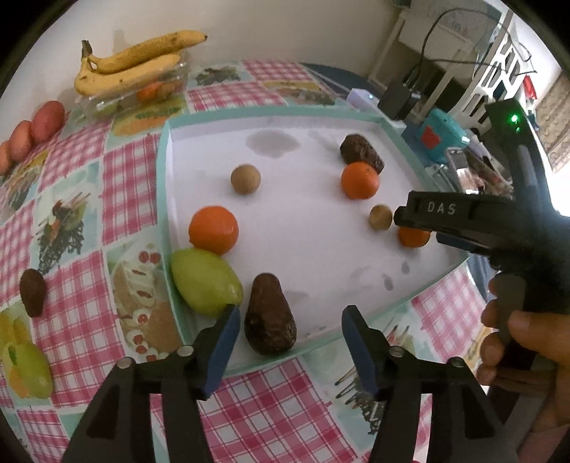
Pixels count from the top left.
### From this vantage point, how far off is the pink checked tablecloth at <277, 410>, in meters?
Maybe 0.124 m.

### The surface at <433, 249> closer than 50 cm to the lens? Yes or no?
yes

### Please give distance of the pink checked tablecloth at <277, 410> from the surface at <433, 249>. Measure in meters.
I'd say 0.231 m.

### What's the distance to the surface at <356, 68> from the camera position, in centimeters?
About 43.2 cm from the camera.

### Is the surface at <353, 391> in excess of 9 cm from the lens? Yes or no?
yes

